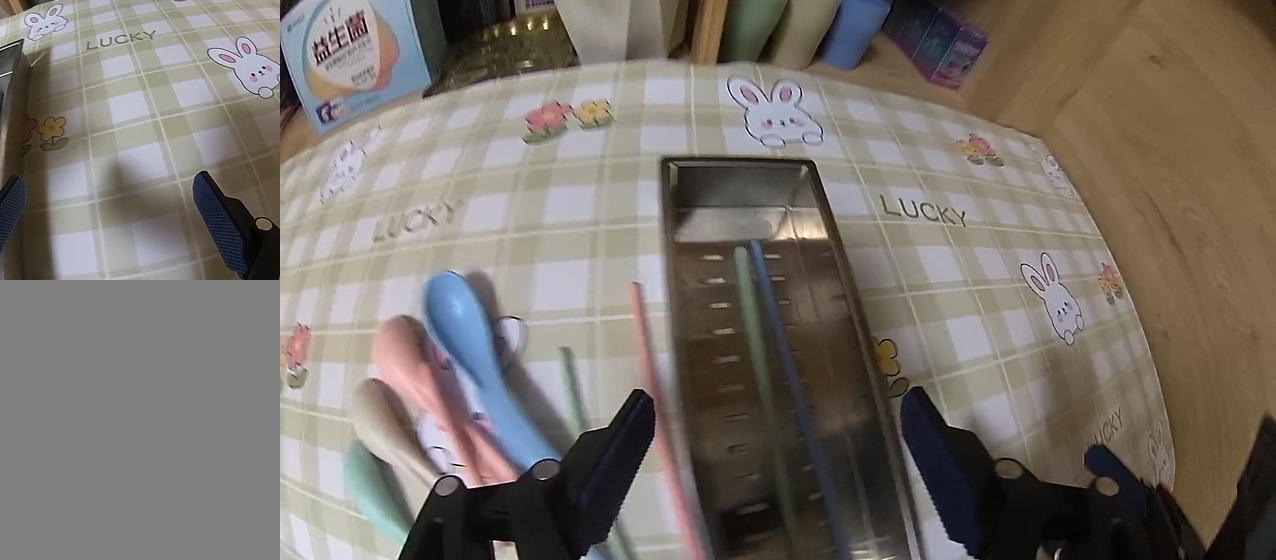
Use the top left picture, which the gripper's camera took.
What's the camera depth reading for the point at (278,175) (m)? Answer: about 0.173m
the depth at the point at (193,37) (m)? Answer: about 0.270m
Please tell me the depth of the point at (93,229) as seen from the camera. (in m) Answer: about 0.167m
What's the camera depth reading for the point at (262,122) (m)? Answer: about 0.200m
